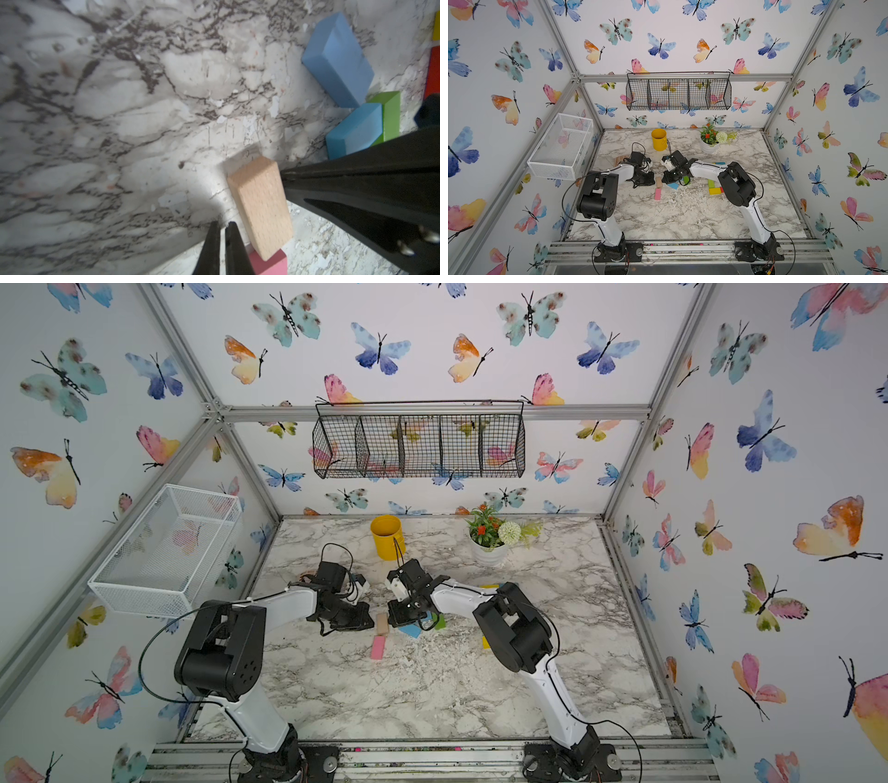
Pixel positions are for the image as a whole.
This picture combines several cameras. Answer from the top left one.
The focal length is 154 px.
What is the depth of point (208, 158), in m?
0.09
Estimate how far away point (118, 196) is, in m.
0.07
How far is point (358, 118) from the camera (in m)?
0.13
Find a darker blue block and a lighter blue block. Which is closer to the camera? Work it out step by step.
Darker blue block: at (338, 59), depth ≈ 10.0 cm
Lighter blue block: at (354, 131), depth ≈ 12.3 cm
Compare the depths: 10.0 < 12.3
Closer: darker blue block
